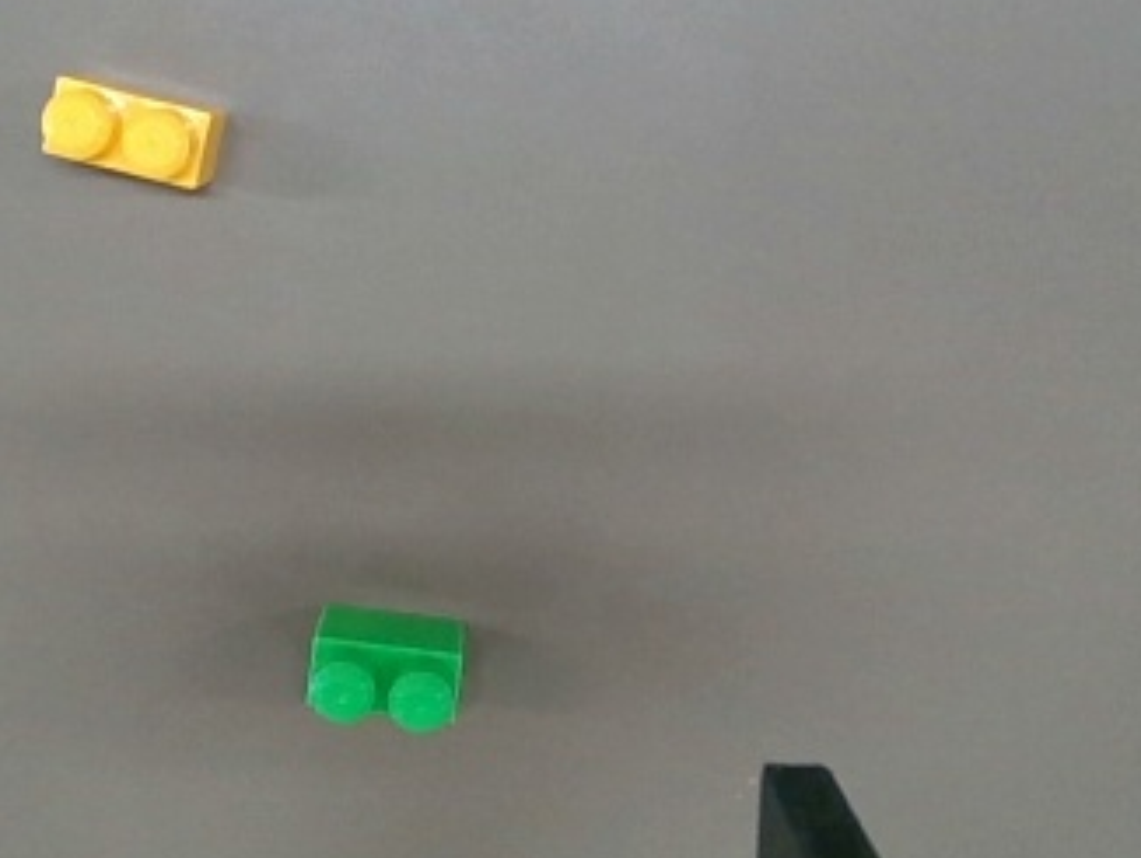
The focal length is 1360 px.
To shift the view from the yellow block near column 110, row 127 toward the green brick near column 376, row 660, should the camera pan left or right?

right

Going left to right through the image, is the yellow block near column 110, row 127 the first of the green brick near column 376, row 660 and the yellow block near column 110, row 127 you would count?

yes

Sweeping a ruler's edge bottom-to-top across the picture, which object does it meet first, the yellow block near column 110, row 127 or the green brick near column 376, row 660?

the green brick

